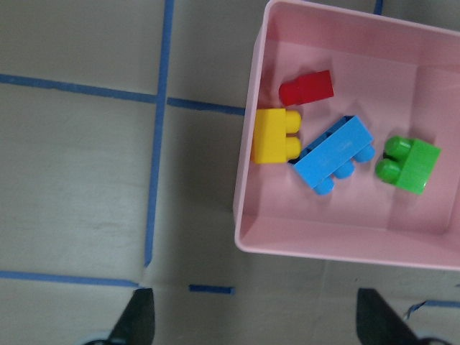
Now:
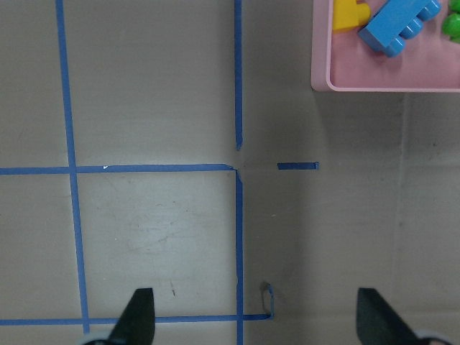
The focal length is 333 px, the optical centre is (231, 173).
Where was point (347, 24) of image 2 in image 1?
[273, 159]
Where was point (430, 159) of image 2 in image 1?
[349, 294]
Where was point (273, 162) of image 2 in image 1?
[185, 282]
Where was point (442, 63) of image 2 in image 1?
[372, 202]
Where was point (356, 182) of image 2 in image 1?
[271, 311]
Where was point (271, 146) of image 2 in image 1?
[184, 267]
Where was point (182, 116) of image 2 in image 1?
[87, 226]
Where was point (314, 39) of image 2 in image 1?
[239, 169]
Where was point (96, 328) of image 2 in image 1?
out of view
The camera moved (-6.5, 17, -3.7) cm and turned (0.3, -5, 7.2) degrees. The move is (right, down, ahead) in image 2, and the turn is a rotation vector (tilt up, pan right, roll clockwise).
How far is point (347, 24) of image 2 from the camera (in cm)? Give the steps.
Same point in image 1: (273, 159)
Lens distortion: small
With the camera's turn undone = (273, 159) rotated by (-0.3, 5, -7.2) degrees = (301, 153)
Disparity in y = 153 - 24 = 129 px
Pixels from centre = 153 - 173 = -20 px
Depth = (focal length * move down - pixels from centre * move ahead) / disparity = (333 * 17 - (-20) * (-3.7)) / 129 = (5661 - 74) / 129 = 5587 / 129 = 43.3 cm
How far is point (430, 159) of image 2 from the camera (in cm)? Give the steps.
Same point in image 1: (349, 294)
Lens distortion: small
With the camera's turn undone = (349, 294) rotated by (-0.3, 5, -7.2) degrees = (398, 282)
Disparity in y = 282 - 159 = 123 px
Pixels from centre = 282 - 173 = 109 px
Depth = (focal length * move down - pixels from centre * move ahead) / disparity = (333 * 17 - 109 * (-3.7)) / 123 = (5661 - (-403.3)) / 123 = 6064.3 / 123 = 49.3 cm
